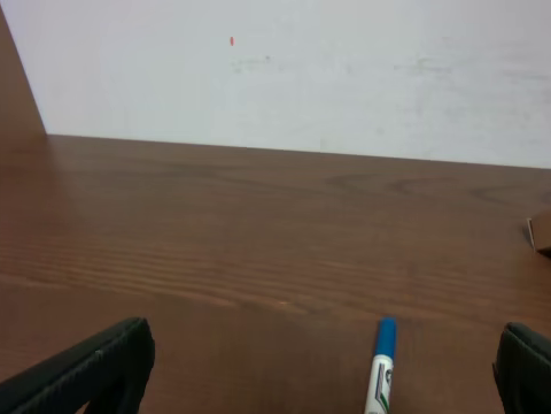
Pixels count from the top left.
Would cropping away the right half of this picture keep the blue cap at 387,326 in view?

No.

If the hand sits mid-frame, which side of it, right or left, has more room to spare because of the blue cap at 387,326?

Left.

